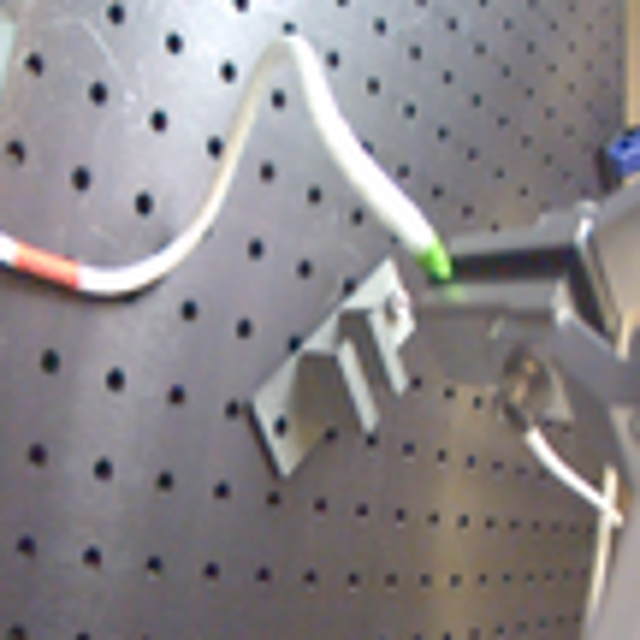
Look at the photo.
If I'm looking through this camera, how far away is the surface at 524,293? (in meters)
About 0.110 meters
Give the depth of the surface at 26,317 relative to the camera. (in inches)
About 7.6 inches
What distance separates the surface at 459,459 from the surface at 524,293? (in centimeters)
About 22.2 centimeters
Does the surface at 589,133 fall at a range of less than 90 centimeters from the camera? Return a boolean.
True
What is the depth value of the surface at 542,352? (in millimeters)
About 103 millimeters
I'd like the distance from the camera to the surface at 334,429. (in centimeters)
About 27.4 centimeters
